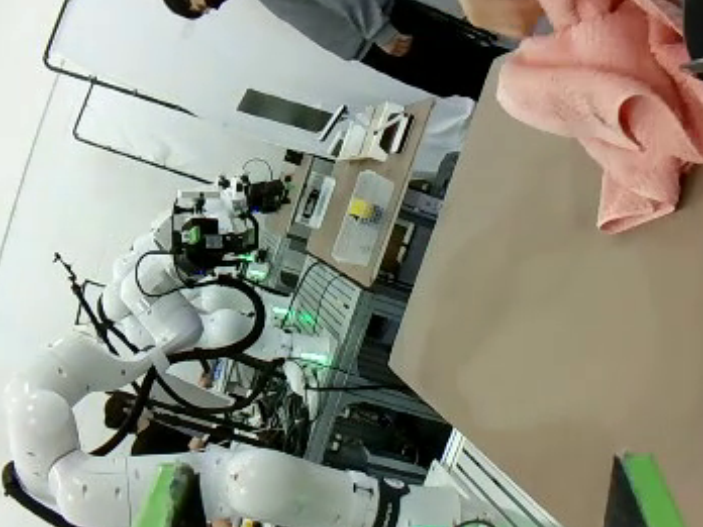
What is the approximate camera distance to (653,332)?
65.1cm

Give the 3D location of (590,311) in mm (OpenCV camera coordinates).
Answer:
(258, 52, 760)

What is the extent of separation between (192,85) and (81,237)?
1.055 metres

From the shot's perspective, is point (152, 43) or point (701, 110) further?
point (152, 43)

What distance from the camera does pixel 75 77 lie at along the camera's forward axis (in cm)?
369.5

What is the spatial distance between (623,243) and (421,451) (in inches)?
84.58

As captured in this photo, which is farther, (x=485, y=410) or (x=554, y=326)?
(x=485, y=410)

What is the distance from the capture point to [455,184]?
127.0 cm

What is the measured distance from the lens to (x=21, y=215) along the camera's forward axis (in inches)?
151.45

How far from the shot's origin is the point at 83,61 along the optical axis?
12.063ft

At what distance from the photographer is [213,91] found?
12.781 feet

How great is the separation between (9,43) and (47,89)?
1.159 feet

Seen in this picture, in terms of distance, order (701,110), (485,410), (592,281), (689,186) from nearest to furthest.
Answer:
1. (701,110)
2. (689,186)
3. (592,281)
4. (485,410)

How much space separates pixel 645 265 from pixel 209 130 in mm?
3571

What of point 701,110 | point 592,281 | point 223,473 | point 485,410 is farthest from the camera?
point 223,473

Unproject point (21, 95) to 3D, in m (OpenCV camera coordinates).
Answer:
(-1.844, -0.936, 3.729)

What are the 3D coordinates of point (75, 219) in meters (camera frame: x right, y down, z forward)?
(-1.554, -0.254, 3.926)

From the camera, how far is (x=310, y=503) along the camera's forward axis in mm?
1057

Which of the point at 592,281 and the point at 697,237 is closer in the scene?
the point at 697,237

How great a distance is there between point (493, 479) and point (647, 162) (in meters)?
0.628

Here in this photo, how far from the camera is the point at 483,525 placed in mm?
1082

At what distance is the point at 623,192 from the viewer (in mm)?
709

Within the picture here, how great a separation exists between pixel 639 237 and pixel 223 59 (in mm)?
3474
